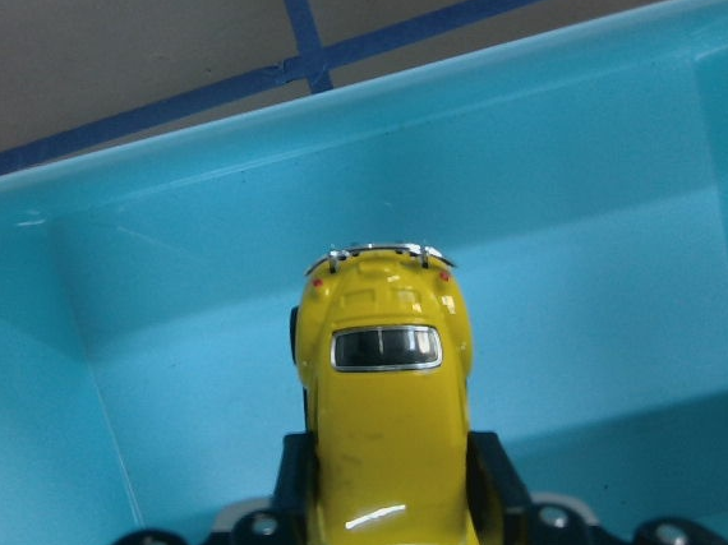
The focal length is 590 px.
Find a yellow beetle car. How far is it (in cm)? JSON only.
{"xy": [382, 331], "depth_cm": 13.7}
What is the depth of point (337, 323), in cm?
14.1
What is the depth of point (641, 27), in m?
0.180
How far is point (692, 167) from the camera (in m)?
0.263
